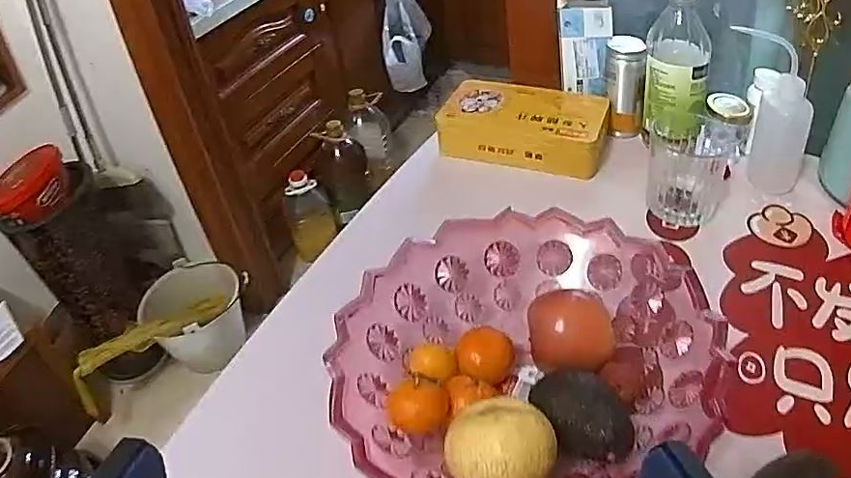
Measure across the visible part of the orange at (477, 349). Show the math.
Actual size: about 4.3 cm
Edges: (459, 340), (512, 366)
Size in the image = sqrt((512 - 459)^2 + (366 - 340)^2) = 59 px
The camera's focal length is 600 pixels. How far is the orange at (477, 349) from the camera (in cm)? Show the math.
Distance = focal length * actual size / size in the image = 600 * 4.3 / 59 = 43.7 cm
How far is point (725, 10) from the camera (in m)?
0.568
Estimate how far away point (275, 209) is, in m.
1.572
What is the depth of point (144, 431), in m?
1.333
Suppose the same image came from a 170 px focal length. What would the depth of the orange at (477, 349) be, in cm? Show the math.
Distance = focal length * actual size / size in the image = 170 * 4.3 / 59 = 12.4 cm
